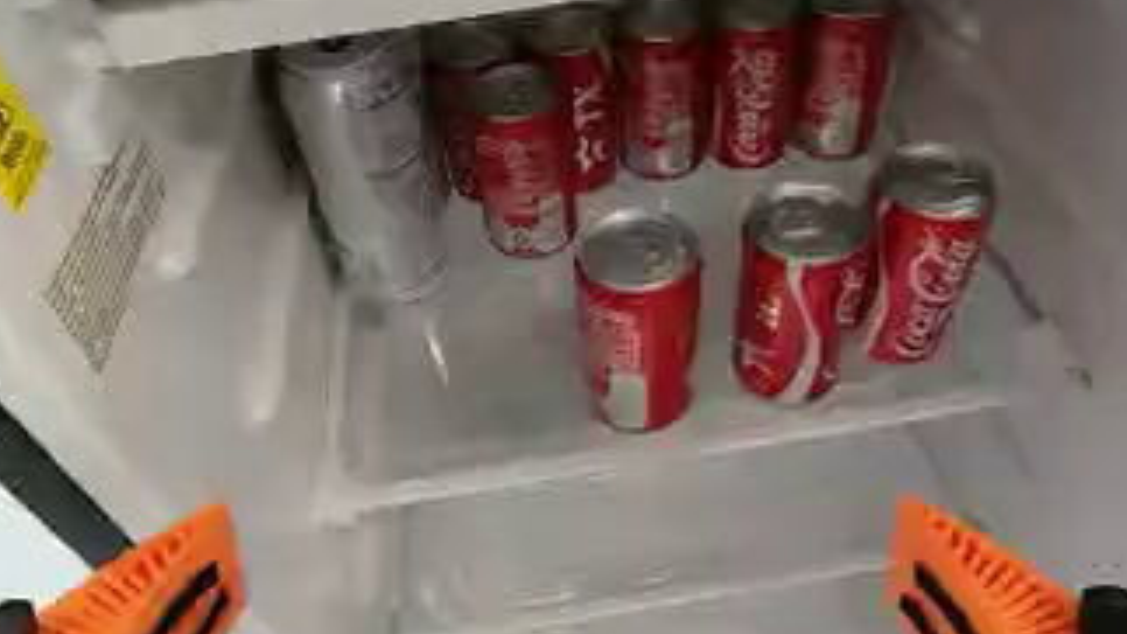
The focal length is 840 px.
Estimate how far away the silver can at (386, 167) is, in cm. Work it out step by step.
True size ≈ 6.5 cm
Endpoints: (311, 181), (435, 158)
Size in the image = √((435 − 311)² + (181 − 158)²) = 126 px
Depth = focal length × true size / size in the image = 840 × 6.5 / 126 = 43.3 cm
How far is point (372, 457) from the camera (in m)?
0.446
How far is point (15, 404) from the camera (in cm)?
21.6
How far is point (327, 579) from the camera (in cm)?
41.6
